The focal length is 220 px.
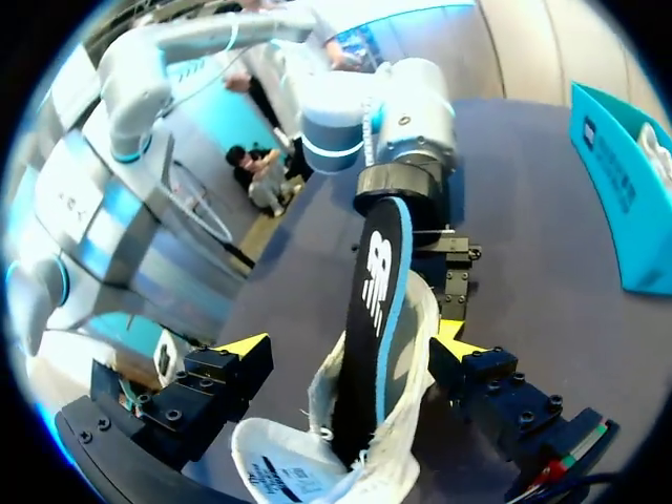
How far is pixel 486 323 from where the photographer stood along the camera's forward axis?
19.7cm

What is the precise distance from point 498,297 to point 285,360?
29.0 centimetres

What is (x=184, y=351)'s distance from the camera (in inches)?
44.60

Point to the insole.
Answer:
[376,306]

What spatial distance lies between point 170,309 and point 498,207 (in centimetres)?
86.1

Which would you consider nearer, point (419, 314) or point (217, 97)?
point (419, 314)

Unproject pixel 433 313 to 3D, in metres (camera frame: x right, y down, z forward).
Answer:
(0.063, 0.043, 0.159)

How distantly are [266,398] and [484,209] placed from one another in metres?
0.42

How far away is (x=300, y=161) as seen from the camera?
7.907 ft

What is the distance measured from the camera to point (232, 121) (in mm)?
1776

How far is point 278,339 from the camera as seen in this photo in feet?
1.01

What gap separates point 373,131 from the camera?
0.25 meters

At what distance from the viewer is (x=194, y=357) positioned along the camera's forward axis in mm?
66

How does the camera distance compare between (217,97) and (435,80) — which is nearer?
(435,80)

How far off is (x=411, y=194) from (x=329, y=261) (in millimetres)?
224

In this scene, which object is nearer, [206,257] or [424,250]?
[424,250]

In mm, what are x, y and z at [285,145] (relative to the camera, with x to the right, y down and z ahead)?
(-815, -1392, 2392)

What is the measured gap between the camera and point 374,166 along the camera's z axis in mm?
157
